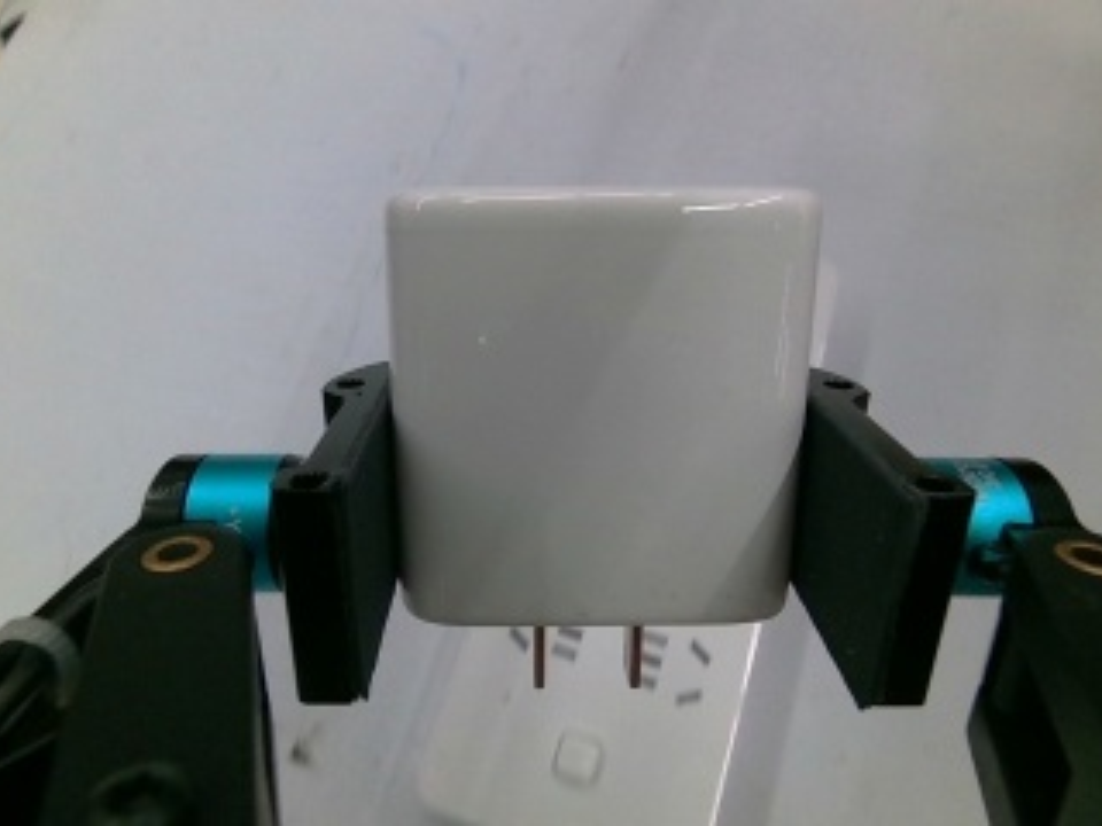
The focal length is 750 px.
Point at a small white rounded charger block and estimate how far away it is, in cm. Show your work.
Pixel: (604, 311)
Edges: (604, 191), (604, 624)
Size in the image = 624 - 191 = 433 px
Actual size ≈ 5.5 cm
Depth = focal length · actual size / size in the image = 750 · 5.5 / 433 = 9.5 cm
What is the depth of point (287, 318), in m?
0.30
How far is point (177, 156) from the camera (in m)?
0.33
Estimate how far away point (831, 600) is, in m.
0.09
